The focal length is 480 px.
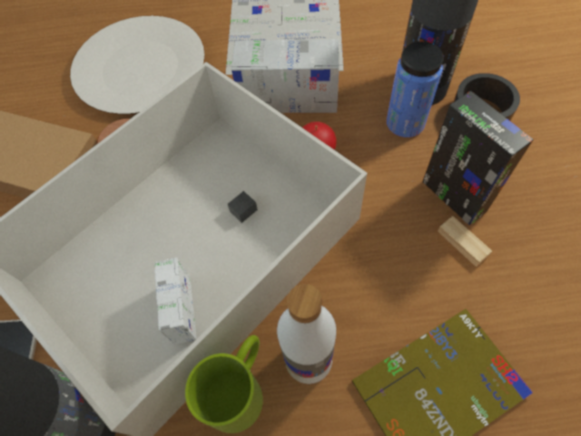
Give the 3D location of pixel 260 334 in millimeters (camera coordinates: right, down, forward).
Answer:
(-40, 153, 625)

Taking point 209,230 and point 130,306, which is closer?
point 130,306

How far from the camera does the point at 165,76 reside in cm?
85.0

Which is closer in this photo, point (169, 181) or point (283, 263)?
point (283, 263)

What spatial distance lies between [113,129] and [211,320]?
1.153 feet

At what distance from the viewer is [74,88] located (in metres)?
0.827

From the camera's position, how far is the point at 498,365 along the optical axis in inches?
22.94

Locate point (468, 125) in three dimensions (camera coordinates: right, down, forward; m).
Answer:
(0.213, -0.110, 0.566)

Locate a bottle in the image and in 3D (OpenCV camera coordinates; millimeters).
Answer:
(307, 335), at (16, 110, 443)

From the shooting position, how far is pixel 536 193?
0.706 meters

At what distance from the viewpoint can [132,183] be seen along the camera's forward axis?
73.0 cm

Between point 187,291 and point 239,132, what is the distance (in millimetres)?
290

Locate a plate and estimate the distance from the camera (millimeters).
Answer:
(134, 63), 870 millimeters

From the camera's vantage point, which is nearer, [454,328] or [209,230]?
[454,328]

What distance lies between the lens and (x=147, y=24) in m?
0.903

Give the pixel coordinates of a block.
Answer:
(242, 206)

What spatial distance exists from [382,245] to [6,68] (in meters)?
0.762

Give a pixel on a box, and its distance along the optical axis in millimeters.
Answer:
(174, 302), 574 millimeters

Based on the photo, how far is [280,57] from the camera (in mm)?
725

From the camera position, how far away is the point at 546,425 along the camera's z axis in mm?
557

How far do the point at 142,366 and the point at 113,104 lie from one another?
450 mm
